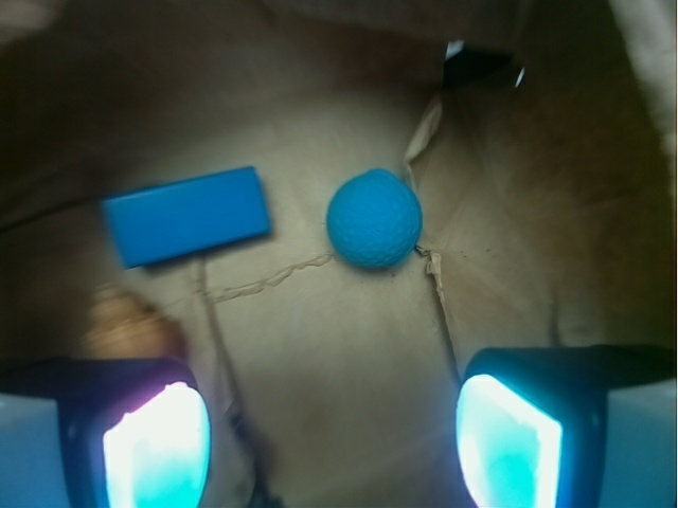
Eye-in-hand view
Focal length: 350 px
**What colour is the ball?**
The ball is blue.

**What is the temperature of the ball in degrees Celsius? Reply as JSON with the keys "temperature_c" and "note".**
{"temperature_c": null, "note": "The ball's temperature can't be told from a photo."}

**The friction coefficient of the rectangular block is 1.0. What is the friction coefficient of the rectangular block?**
It is 1.0.

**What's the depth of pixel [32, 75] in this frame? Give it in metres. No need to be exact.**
0.10 m

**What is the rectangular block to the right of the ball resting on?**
The rectangular block is actually to the left of the ball, resting on a creased brown surface.

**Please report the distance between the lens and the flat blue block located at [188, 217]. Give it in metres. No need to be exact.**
0.14 m

